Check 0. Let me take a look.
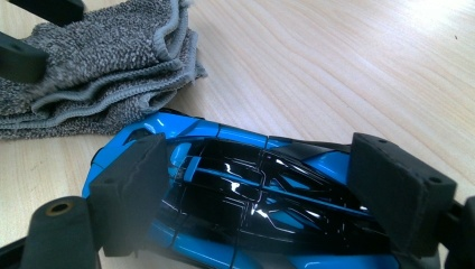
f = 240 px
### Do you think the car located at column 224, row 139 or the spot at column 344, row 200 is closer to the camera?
the spot at column 344, row 200

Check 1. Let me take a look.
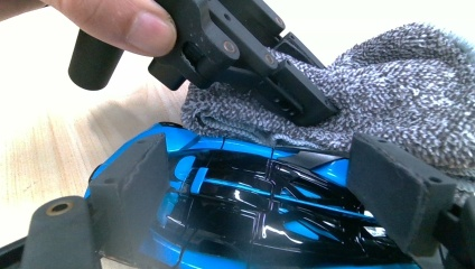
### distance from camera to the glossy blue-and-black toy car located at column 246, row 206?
approximately 8.9 cm

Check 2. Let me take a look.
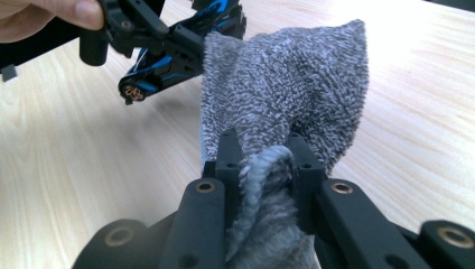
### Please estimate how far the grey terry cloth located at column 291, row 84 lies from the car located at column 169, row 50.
approximately 10.0 cm

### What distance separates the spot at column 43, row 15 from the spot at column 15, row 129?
approximately 21.1 cm

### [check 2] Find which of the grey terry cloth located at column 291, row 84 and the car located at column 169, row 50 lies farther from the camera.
the car

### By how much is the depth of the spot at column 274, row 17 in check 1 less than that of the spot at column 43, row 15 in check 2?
5.4 cm

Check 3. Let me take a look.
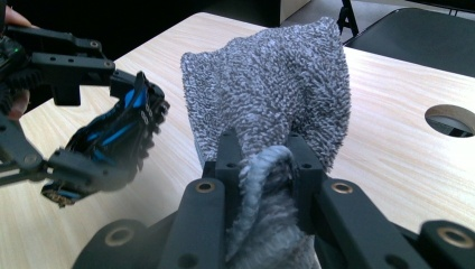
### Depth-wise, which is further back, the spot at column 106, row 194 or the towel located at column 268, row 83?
the spot at column 106, row 194

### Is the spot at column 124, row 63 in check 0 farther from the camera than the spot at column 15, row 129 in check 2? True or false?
false

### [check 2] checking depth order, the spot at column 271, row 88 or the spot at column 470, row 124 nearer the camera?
the spot at column 271, row 88

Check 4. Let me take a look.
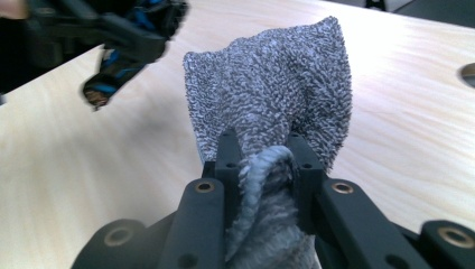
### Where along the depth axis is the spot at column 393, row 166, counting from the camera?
approximately 20.5 cm

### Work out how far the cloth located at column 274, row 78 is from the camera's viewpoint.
approximately 11.1 cm

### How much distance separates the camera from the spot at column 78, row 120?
approximately 34.0 cm

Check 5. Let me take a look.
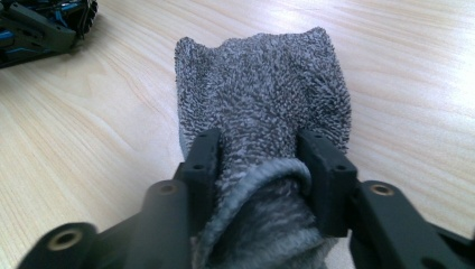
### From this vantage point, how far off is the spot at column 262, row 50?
approximately 12.8 cm

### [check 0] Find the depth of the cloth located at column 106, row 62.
approximately 12.6 cm

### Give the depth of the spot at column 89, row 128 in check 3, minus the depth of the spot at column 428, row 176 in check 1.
11.0 cm

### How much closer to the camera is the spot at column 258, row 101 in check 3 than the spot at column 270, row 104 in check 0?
5.4 cm

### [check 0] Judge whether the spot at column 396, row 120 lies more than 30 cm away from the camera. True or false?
false

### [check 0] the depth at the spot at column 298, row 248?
approximately 8.7 cm

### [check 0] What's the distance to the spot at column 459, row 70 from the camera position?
approximately 16.2 cm

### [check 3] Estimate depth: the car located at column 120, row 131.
approximately 14.3 cm

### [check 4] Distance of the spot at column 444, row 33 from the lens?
approximately 30.1 cm

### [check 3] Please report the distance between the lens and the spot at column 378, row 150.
approximately 25.8 cm

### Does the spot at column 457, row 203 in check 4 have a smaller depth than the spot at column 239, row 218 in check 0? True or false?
false

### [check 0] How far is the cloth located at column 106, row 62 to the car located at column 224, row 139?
approximately 7.5 cm

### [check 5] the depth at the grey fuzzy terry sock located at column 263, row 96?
approximately 10.0 cm

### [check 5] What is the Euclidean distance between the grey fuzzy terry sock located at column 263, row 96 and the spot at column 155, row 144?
approximately 8.5 cm

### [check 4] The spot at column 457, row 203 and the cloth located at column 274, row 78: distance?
approximately 17.6 cm

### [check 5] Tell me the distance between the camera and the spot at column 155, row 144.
approximately 15.4 cm

